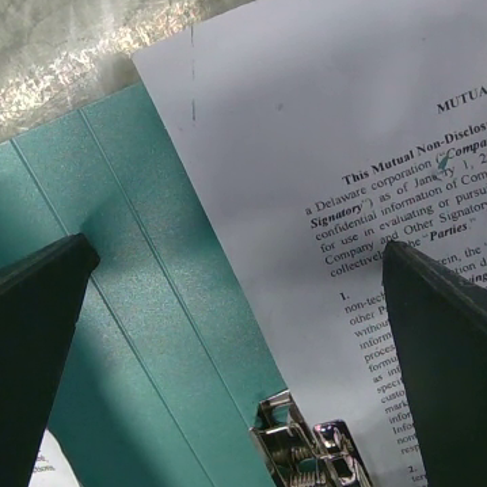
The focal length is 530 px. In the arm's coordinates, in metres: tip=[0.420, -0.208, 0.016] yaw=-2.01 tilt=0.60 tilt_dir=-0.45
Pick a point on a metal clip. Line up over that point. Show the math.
Metal clip: pixel (316, 468)
Where the gripper would land: (232, 248)
Error right in the image ≈ 0.028 m
Error up in the image ≈ -0.079 m
Image right, in the arm's axes = (cos(yaw), sin(yaw)) = (cos(-2.01), sin(-2.01)) = (-0.425, -0.905)
Image up, in the arm's axes = (-sin(yaw), cos(yaw)) = (0.905, -0.425)
Move = error right × image right + error up × image up = 0.028 × (-0.425, -0.905) + (-0.079) × (0.905, -0.425) = (-0.083, 0.008) m
New position = tip + move = (0.420, -0.208) + (-0.083, 0.008) = (0.337, -0.200) m
Distance to move = √((-0.083)² + 0.008²) = 0.083 m
Lined up to begin with (within 0.02 m)? 0.083 ≥ 0.02, so no
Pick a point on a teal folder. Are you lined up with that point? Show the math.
Teal folder: pixel (168, 369)
Where the gripper would land: (232, 248)
Error right in the image ≈ -0.020 m
Error up in the image ≈ -0.042 m
Image right, in the arm's axes = (cos(yaw), sin(yaw)) = (cos(-2.01), sin(-2.01)) = (-0.425, -0.905)
Image up, in the arm's axes = (-sin(yaw), cos(yaw)) = (0.905, -0.425)
Move = error right × image right + error up × image up = -0.020 × (-0.425, -0.905) + (-0.042) × (0.905, -0.425) = (-0.030, 0.036) m
New position = tip + move = (0.420, -0.208) + (-0.030, 0.036) = (0.390, -0.172) m
Distance to move = √((-0.030)² + 0.036²) = 0.047 m
Lined up (within 0.02 m)? 0.047 ≥ 0.02, so no
